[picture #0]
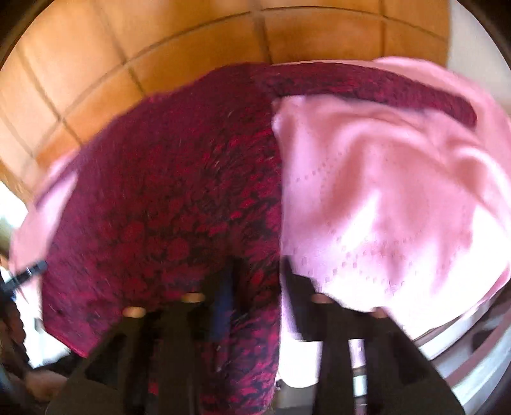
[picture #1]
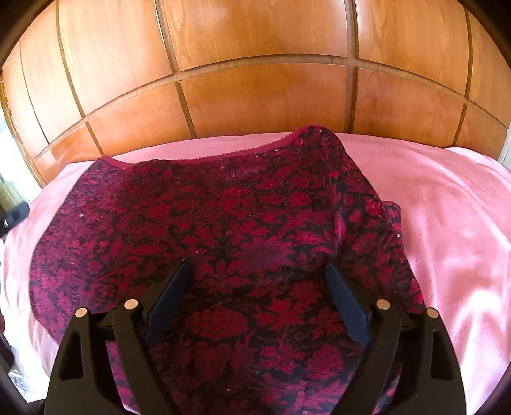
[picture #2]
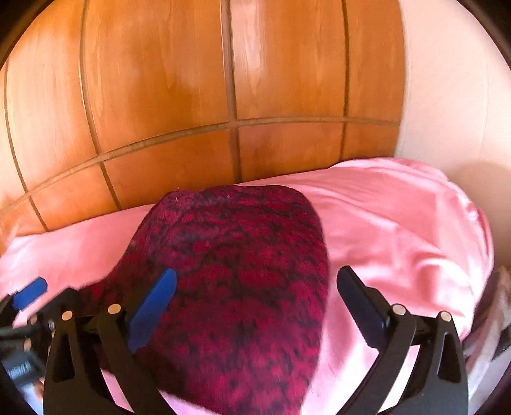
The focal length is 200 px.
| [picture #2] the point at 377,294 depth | 7.7 centimetres |
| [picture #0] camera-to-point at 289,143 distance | 20.4 centimetres |
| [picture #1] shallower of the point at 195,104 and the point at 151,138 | the point at 195,104 |
